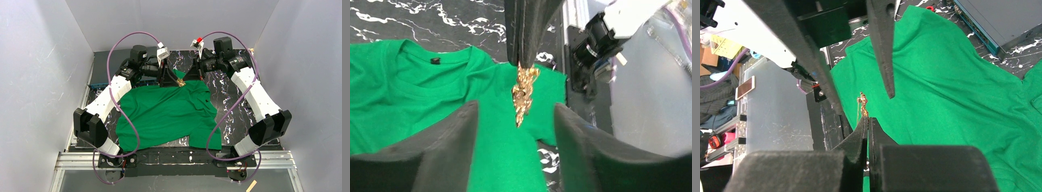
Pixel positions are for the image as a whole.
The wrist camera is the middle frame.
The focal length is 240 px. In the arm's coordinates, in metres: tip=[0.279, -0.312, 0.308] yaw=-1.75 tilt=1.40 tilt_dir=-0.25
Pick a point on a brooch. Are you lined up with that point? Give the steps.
Brooch: pixel (523, 94)
Going straight down, the gripper lands at: (514, 105)
Error right in the image ≈ 0.002 m
Error up in the image ≈ 0.002 m
Image right, in the arm's axes = (cos(yaw), sin(yaw)) = (cos(-1.75), sin(-1.75)) = (-0.178, -0.984)
Image up, in the arm's axes = (-sin(yaw), cos(yaw)) = (0.984, -0.178)
Move = error right × image right + error up × image up = 0.002 × (-0.178, -0.984) + 0.002 × (0.984, -0.178) = (0.002, -0.002) m
New position = tip + move = (0.279, -0.312) + (0.002, -0.002) = (0.281, -0.314) m
Distance to move = √(0.002² + (-0.002)²) = 0.003 m
Lined up (within 0.02 m)? 0.003 < 0.02, so yes
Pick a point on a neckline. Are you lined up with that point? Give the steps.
Neckline: pixel (433, 61)
Going straight down, the gripper lands at: (514, 105)
Error right in the image ≈ -0.058 m
Error up in the image ≈ 0.189 m
Image right, in the arm's axes = (cos(yaw), sin(yaw)) = (cos(-1.75), sin(-1.75)) = (-0.178, -0.984)
Image up, in the arm's axes = (-sin(yaw), cos(yaw)) = (0.984, -0.178)
Move = error right × image right + error up × image up = -0.058 × (-0.178, -0.984) + 0.189 × (0.984, -0.178) = (0.196, 0.023) m
New position = tip + move = (0.279, -0.312) + (0.196, 0.023) = (0.475, -0.289) m
Distance to move = √(0.196² + 0.023²) = 0.197 m
Lined up (within 0.02 m)? 0.197 ≥ 0.02, so no
